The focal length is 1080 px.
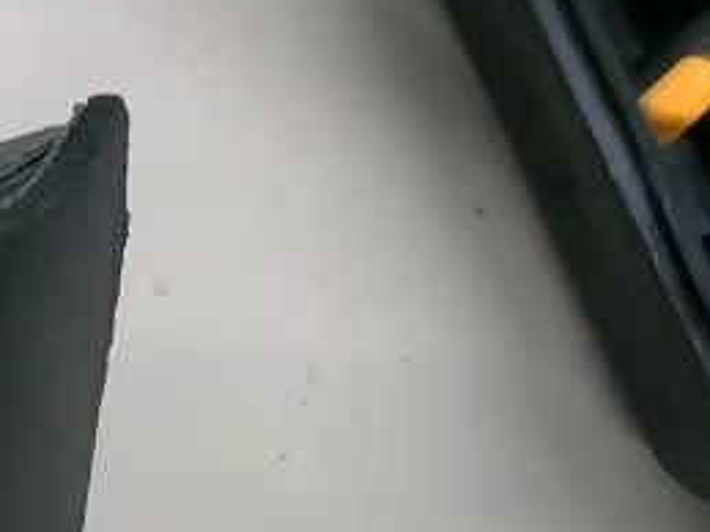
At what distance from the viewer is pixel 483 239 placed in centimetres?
13.0

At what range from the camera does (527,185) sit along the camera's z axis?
0.435 feet

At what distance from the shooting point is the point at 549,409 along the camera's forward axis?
5.10 inches

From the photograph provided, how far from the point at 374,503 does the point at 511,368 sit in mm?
22

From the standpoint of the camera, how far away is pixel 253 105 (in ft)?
0.411

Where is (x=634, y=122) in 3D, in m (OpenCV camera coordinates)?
(0.031, -0.016, 0.117)

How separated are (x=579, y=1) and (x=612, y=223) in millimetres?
25

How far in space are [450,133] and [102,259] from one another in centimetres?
5.2

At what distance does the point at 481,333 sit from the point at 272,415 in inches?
1.03

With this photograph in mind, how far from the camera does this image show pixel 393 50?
5.14 inches

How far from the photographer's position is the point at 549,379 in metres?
0.130

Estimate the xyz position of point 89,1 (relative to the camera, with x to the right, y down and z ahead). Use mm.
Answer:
(-30, -30, 122)

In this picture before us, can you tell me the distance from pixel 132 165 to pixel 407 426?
4.2 centimetres

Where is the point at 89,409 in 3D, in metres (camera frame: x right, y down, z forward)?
(-0.021, 0.011, 0.091)

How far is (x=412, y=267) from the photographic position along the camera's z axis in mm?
128

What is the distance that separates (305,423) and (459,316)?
22 mm

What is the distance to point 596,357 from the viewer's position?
0.431ft

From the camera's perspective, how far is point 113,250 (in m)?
0.099
